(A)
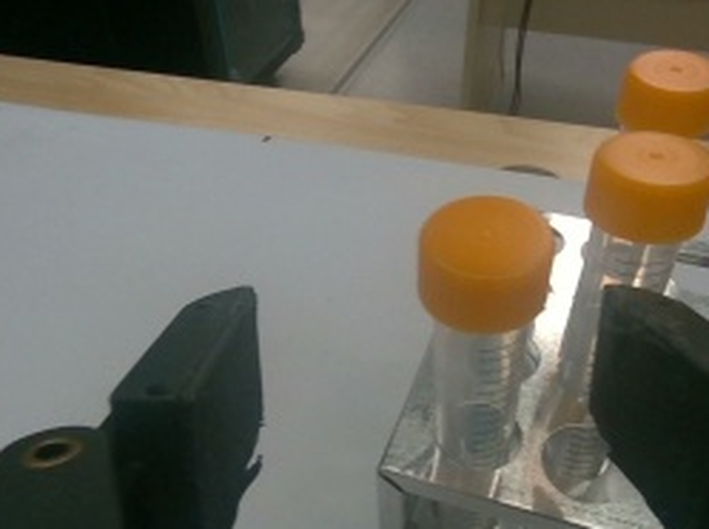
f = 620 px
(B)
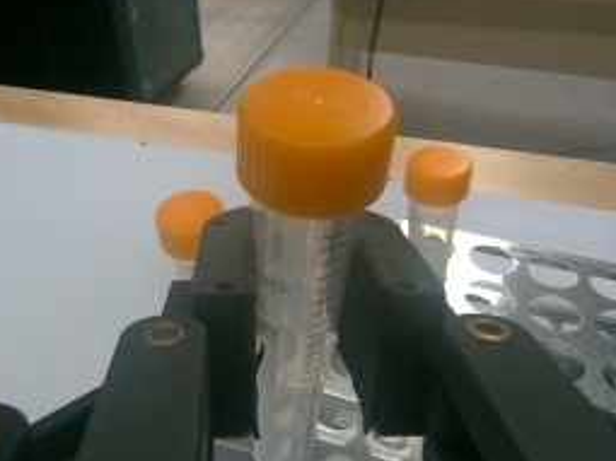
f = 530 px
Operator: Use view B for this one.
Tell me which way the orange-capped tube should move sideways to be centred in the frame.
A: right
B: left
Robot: B
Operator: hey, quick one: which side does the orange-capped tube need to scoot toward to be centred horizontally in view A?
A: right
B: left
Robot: B
